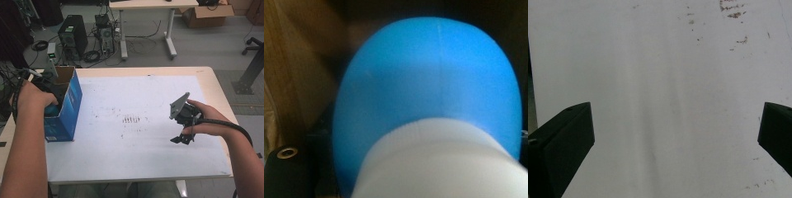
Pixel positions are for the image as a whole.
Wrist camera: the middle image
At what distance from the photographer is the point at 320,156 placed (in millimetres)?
91

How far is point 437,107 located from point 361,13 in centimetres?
16.6

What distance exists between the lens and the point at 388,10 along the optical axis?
20.8 centimetres

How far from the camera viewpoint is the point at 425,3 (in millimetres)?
207

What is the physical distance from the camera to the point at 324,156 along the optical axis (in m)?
0.09

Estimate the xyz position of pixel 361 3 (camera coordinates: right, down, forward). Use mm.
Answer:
(-33, -91, 205)

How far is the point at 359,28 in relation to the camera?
212 millimetres

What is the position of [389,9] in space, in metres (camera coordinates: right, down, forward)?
(-0.006, -0.086, 0.208)

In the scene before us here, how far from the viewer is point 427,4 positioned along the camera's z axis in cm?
20.7

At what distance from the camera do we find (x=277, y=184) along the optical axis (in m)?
0.07

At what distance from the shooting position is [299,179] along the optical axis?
7.1 centimetres
